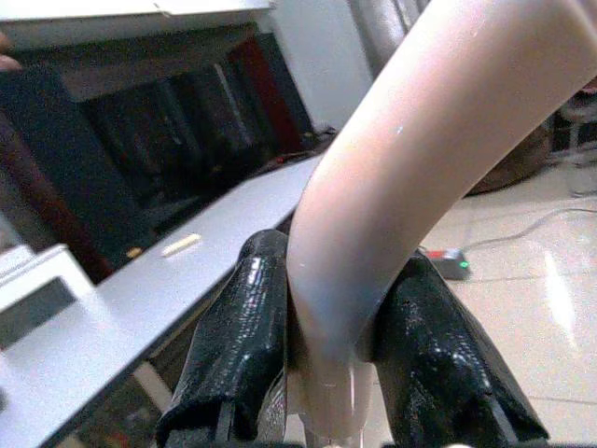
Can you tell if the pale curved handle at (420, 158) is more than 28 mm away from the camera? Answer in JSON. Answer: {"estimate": true}
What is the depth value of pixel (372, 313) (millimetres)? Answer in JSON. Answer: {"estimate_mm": 69}
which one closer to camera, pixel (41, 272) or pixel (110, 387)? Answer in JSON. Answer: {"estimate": "pixel (110, 387)"}
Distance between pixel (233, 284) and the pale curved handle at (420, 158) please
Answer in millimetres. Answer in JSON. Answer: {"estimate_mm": 37}
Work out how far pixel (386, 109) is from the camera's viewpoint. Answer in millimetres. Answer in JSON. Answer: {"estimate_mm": 58}
